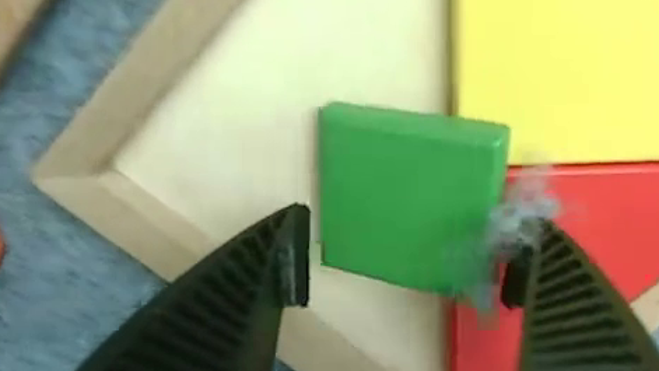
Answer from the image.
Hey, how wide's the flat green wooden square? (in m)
About 0.04 metres
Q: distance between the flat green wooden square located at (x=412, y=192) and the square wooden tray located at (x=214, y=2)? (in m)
About 0.05 metres
